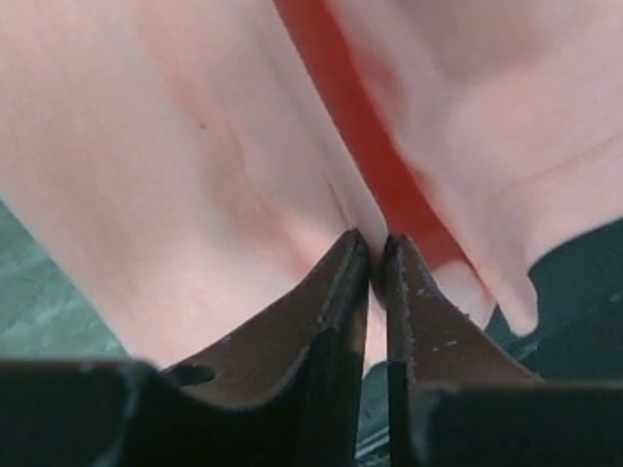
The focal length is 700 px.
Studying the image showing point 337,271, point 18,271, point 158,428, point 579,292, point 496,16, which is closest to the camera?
point 158,428

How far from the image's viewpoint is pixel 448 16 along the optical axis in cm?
17.2

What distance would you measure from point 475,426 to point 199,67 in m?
0.156

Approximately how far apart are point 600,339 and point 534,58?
115 mm

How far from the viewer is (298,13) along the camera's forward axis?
6.69 inches

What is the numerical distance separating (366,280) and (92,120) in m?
0.100

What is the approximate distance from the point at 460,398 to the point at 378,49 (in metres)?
0.149

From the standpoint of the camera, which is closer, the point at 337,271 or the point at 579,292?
the point at 337,271

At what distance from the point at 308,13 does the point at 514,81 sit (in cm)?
5.9

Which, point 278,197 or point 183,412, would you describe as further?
point 278,197

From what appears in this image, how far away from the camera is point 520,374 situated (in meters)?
0.077

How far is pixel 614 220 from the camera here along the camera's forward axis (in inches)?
8.48

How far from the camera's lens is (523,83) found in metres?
0.184

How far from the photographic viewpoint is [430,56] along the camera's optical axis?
0.576ft

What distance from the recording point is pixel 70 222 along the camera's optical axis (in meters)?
0.200

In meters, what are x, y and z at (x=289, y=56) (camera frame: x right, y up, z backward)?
(-0.005, 0.044, -0.174)

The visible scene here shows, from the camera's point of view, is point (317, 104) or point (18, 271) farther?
point (18, 271)

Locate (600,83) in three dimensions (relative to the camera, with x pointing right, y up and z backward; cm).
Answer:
(8.1, 4.2, -18.6)

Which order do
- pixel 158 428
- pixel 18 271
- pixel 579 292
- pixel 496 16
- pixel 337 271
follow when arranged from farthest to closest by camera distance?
pixel 579 292 → pixel 18 271 → pixel 496 16 → pixel 337 271 → pixel 158 428

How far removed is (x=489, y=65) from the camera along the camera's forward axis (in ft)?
0.590

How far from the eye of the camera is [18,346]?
0.223 metres

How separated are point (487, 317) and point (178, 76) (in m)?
0.113

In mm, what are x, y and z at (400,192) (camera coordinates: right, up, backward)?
(24, 11, -189)
